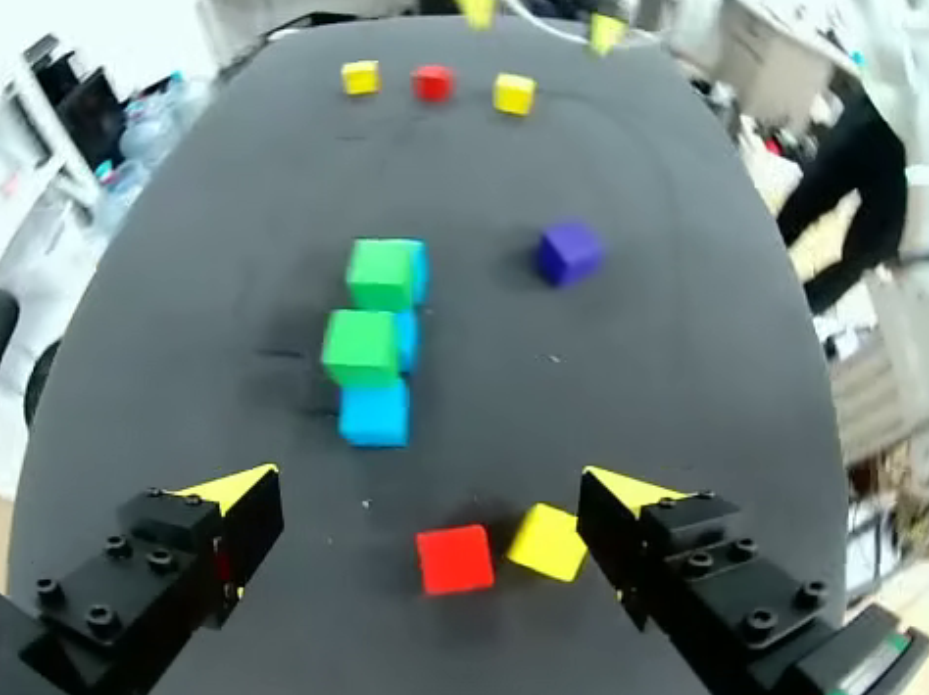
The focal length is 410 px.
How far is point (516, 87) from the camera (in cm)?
36.0
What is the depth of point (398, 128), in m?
0.379
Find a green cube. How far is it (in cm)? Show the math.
Position in the image: (359, 347)
Endpoints: (324, 348), (396, 348)
Span in the image = 396 - 324 = 72 px
Physical span ~ 3.4 cm
Depth = focal length * physical span / span in the image = 410 * 3.4 / 72 = 19.4 cm
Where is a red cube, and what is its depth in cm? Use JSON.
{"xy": [455, 558], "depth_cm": 16.5}
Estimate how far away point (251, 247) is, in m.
0.312
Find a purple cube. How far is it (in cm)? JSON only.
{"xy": [573, 253], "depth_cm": 24.6}
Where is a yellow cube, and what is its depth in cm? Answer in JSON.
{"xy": [547, 547], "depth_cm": 16.3}
